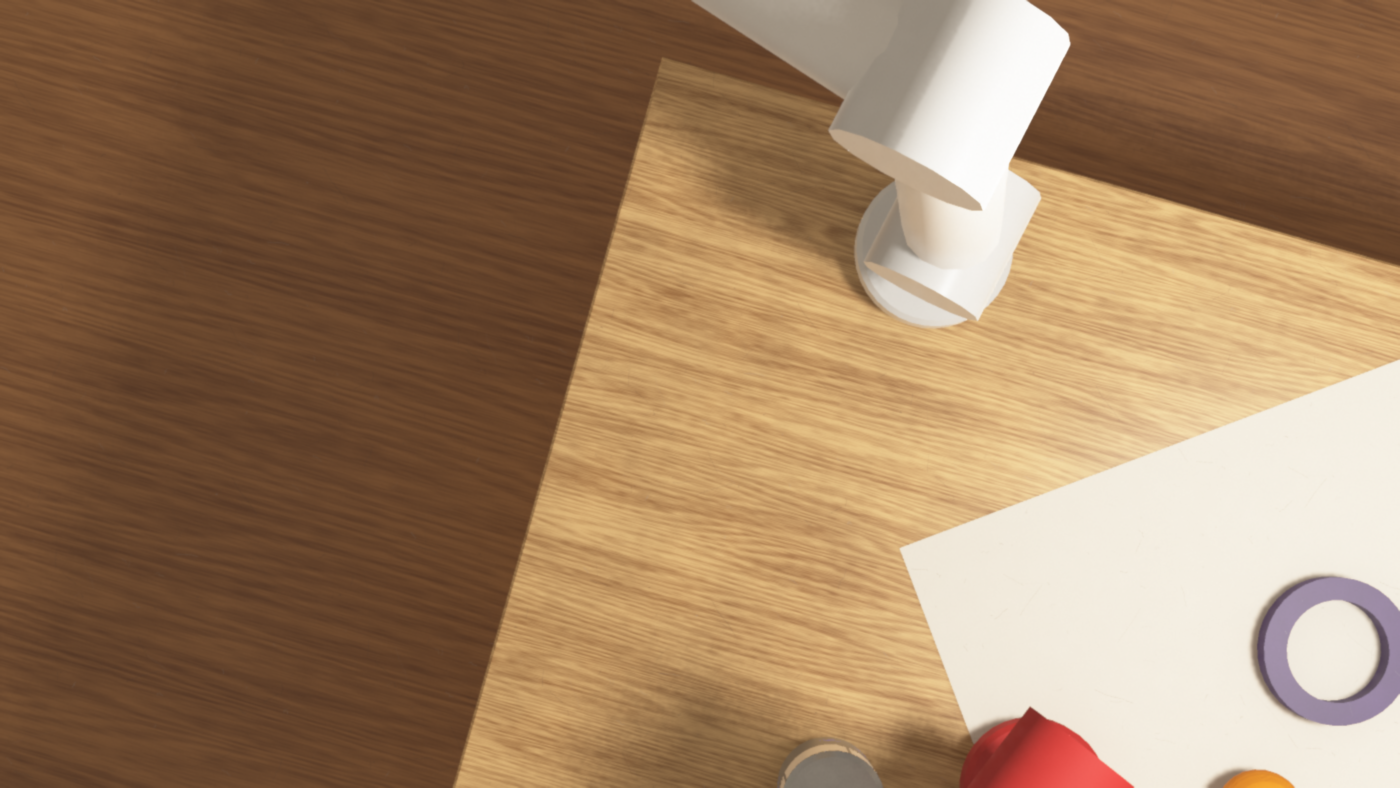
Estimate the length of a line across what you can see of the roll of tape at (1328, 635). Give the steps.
Real size ≈ 10.9 cm
Edge pixels: (1328, 576), (1328, 724)
Size in the image = 724 - 576 = 148 px
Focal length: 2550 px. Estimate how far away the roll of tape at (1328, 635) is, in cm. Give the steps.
Distance = focal length · real size / size in the image = 2550 · 10.9 / 148 = 187.8 cm
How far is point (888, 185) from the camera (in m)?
1.902
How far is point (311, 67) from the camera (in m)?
2.612
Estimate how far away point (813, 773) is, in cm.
180.7
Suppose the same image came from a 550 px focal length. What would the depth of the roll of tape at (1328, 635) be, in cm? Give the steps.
Distance = focal length · real size / size in the image = 550 · 10.9 / 148 = 40.5 cm
